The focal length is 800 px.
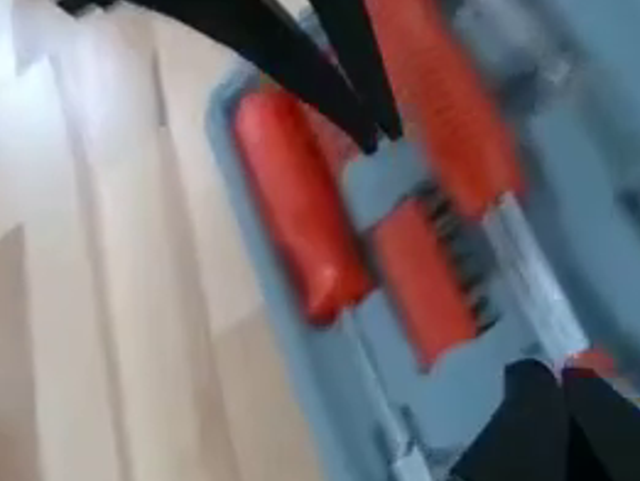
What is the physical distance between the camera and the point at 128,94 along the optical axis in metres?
0.368

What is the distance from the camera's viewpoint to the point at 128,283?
1.052 feet

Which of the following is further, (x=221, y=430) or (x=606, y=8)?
(x=221, y=430)

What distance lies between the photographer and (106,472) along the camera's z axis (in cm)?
29.0

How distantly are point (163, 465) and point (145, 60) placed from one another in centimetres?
17.9

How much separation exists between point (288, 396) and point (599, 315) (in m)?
0.107

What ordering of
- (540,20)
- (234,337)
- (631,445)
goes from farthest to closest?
(234,337) > (540,20) > (631,445)

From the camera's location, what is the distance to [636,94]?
0.194m

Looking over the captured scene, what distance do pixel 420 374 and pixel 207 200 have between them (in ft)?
0.433

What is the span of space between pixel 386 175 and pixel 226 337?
0.270ft

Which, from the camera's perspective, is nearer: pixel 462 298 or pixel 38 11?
pixel 462 298

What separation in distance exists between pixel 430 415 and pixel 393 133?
0.238 feet

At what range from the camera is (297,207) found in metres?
0.249

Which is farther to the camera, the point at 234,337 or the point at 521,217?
the point at 234,337

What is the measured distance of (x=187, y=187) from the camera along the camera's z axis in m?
0.320

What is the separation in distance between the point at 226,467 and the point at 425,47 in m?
0.142

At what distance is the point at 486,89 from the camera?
0.745 ft

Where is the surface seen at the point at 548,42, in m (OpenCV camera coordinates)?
(0.064, -0.056, 0.219)

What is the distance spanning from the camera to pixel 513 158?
0.211m

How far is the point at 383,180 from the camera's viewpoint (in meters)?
0.237

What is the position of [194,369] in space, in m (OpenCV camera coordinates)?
(-0.040, 0.044, 0.281)

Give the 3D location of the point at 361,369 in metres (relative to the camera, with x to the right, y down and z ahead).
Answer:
(0.012, 0.036, 0.222)

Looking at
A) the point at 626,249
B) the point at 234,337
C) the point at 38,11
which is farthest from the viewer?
the point at 38,11
